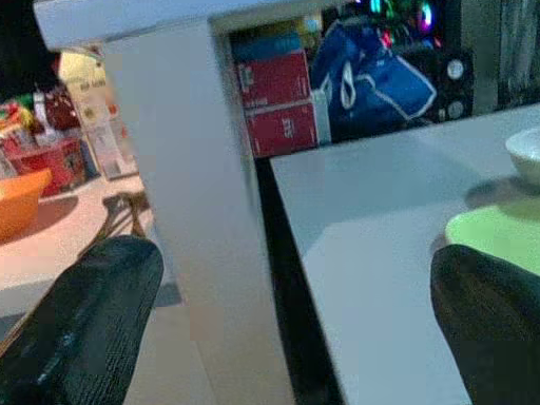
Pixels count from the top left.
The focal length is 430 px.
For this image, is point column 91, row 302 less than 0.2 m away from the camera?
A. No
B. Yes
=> B.
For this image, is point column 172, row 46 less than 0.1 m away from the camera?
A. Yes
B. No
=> B.
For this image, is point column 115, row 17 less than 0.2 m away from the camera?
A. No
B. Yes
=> A.
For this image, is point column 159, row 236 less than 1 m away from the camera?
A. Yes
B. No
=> A.
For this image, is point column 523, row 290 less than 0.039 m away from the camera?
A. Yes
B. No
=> B.
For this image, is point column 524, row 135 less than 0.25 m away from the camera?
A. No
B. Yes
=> A.
